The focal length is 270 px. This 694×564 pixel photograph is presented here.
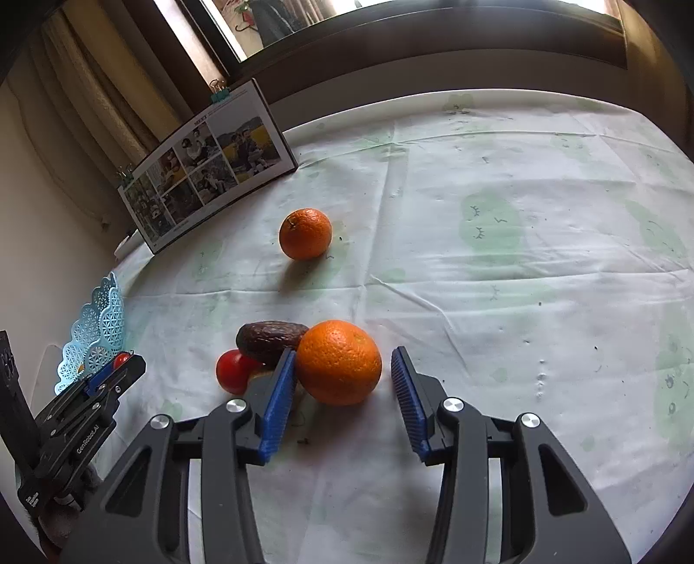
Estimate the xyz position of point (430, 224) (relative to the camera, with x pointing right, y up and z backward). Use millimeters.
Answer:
(58, 42, -171)

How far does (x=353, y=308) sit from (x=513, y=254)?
101 millimetres

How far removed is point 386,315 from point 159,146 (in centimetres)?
38.9

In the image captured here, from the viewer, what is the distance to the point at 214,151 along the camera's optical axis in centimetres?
29.4

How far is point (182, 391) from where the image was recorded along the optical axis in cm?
16.6

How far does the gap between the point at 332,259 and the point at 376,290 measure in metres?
0.047

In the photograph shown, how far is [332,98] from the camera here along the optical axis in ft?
1.764

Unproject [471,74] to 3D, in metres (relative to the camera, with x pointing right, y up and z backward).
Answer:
(0.281, 0.467, -0.400)

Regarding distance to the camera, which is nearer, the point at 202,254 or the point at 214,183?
the point at 202,254

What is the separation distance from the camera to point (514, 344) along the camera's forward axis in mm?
105

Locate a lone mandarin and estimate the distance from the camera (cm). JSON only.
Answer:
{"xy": [306, 233], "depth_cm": 17.8}

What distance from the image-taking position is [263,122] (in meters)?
0.279

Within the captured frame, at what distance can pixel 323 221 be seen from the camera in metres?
0.181

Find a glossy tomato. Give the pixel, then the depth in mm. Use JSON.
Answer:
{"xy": [234, 370], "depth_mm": 134}

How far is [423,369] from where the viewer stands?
0.387 ft

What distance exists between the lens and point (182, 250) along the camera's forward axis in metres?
0.321

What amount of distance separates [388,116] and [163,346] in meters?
0.379

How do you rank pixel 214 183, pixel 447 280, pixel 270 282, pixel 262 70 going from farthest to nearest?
pixel 262 70, pixel 214 183, pixel 270 282, pixel 447 280

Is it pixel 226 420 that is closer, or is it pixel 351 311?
pixel 226 420
